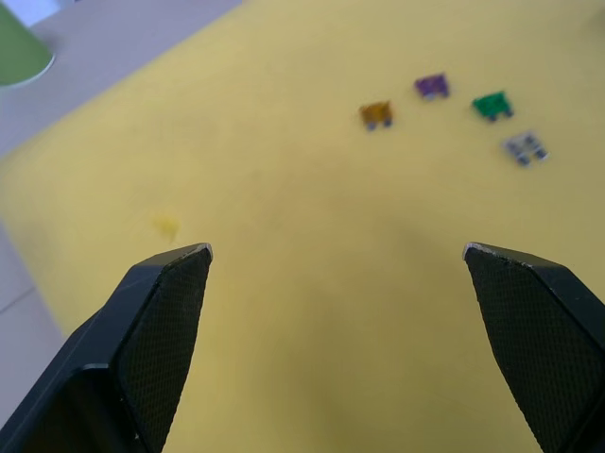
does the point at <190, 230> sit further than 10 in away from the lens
No
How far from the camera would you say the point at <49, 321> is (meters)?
0.208 m
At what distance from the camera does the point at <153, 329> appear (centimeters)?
6.5 cm
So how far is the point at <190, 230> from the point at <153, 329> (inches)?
5.6 in
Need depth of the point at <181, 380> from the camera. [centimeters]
7.8 cm
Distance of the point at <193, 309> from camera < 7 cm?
No
